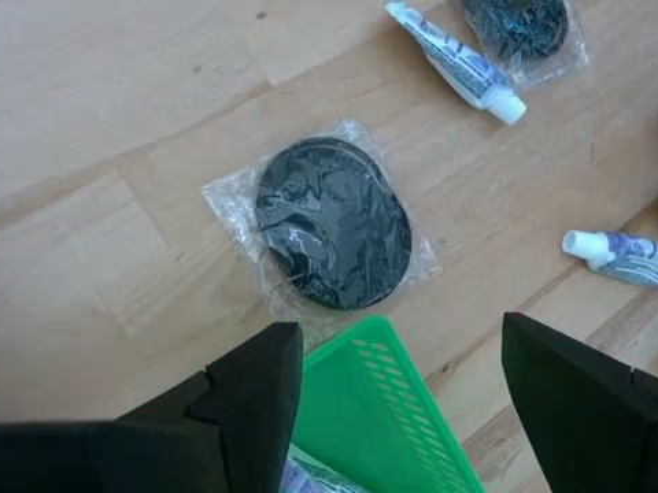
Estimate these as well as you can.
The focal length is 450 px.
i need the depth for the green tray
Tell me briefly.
I'd say 0.252 m.
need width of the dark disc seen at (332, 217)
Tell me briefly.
Something like 0.077 m.
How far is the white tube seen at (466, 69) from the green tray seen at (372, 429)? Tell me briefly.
roughly 0.213 m
